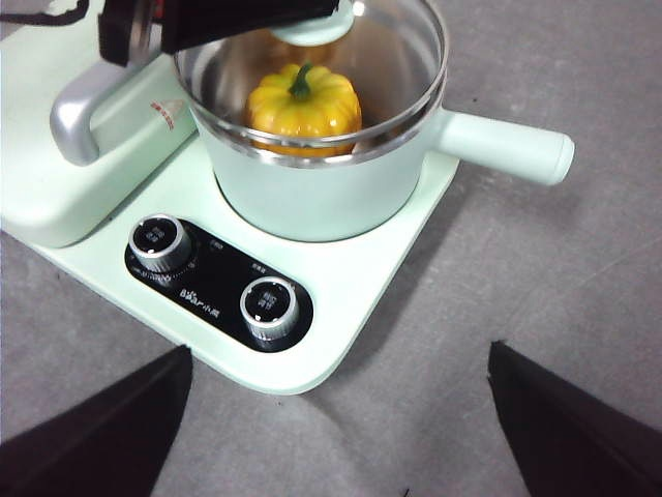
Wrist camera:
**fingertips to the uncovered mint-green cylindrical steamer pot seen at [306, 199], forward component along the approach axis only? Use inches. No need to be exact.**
It's 6 inches.

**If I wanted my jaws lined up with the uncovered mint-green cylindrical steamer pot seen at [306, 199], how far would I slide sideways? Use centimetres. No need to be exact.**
That's 2 centimetres to the left.

